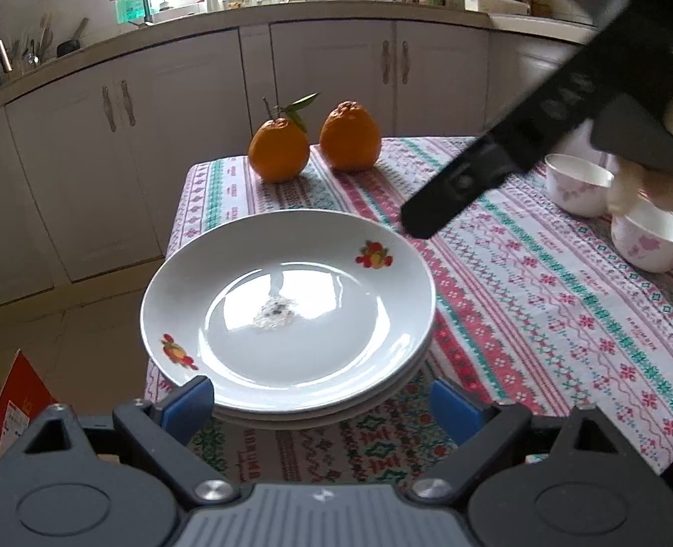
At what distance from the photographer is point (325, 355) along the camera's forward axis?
22.0 centimetres

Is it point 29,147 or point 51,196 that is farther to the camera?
point 51,196

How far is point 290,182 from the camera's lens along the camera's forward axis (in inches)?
18.02

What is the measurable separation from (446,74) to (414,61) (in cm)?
13.0

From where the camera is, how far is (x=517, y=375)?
0.700ft

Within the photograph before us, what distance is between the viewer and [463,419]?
0.360ft

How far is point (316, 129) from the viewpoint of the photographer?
42.41 inches

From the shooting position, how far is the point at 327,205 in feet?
1.323

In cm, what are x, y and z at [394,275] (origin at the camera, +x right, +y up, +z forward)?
(3.9, -0.2, 24.9)

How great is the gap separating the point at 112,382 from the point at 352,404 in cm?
99.7

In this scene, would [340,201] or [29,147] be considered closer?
[340,201]

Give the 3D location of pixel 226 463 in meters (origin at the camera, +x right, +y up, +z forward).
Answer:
(-0.059, -0.101, 0.174)

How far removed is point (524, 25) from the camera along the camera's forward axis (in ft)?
2.670

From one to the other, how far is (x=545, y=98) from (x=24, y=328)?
5.188ft

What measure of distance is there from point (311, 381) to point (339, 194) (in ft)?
0.877

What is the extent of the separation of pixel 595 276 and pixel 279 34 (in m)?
0.972

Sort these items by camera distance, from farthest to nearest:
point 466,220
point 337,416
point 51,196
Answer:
1. point 51,196
2. point 466,220
3. point 337,416

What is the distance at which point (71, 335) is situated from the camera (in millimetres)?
1014

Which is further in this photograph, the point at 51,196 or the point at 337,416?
the point at 51,196

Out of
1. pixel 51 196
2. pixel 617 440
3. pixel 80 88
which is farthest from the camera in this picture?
pixel 51 196

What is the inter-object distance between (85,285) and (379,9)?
1.302 m

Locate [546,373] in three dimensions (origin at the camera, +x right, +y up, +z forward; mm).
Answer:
(140, -64, 211)

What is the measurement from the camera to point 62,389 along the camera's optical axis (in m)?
0.846
